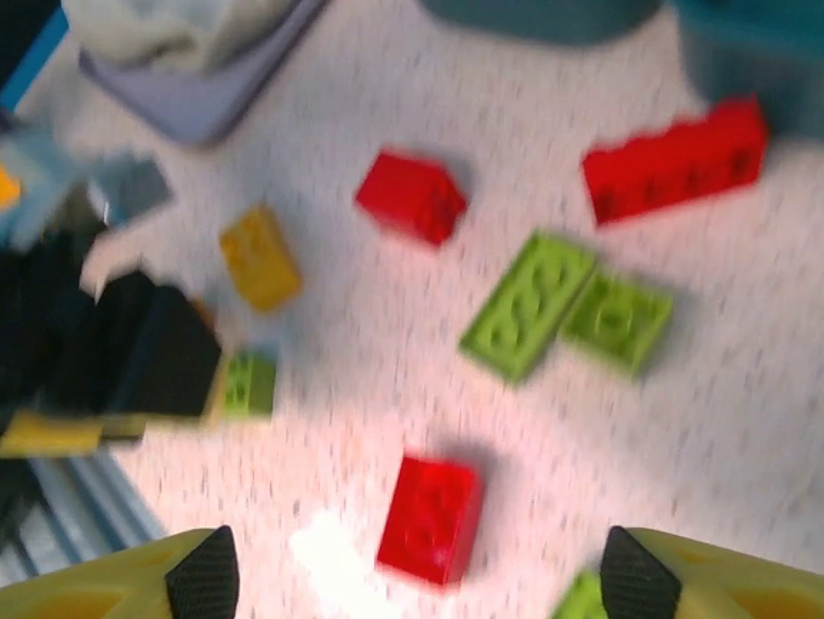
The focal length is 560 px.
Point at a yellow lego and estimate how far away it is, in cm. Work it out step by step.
Position in the image: (263, 272)
Endpoints: (241, 218), (278, 305)
Size in the image = √((278 - 241)² + (305 - 218)²) = 95 px
Real size ≈ 5.3 cm
Depth = focal length × real size / size in the image = 560 × 5.3 / 95 = 31.2 cm
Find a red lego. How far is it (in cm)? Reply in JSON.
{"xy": [711, 156], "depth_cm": 20.5}
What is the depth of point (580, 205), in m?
0.254
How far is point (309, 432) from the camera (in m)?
0.282
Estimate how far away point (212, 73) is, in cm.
39.5
